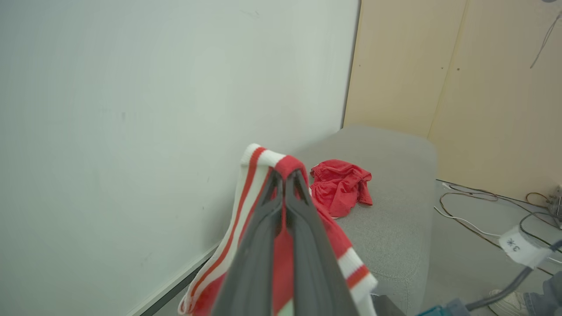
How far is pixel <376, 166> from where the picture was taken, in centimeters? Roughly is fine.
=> Roughly 80 centimeters.
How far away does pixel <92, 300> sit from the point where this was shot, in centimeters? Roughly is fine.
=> Roughly 48 centimeters.
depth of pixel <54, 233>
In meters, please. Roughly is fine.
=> Roughly 0.39 meters.
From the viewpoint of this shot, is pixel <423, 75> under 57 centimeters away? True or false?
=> False.
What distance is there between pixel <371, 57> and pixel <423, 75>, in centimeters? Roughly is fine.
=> Roughly 35 centimeters.
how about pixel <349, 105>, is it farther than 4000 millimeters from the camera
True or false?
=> False.
